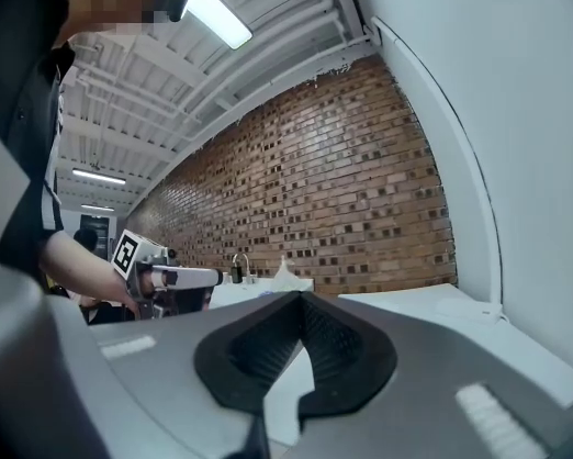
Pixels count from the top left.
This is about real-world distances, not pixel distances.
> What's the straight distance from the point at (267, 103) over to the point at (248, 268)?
1.55 metres.
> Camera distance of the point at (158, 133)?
2.15 metres.
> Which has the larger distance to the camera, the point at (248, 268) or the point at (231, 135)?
The point at (231, 135).
